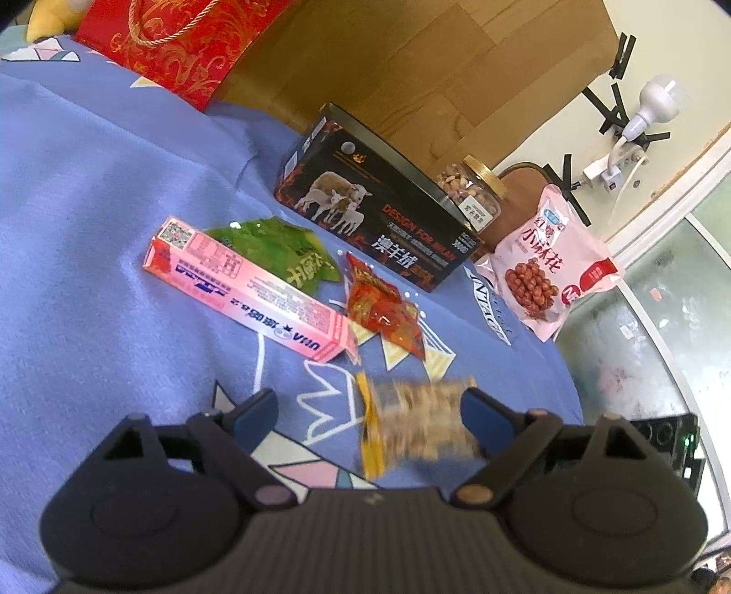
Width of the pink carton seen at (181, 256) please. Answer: 3.0 cm
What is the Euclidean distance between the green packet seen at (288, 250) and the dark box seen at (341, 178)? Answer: 9.0 cm
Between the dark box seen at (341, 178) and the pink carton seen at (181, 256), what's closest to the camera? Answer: the pink carton
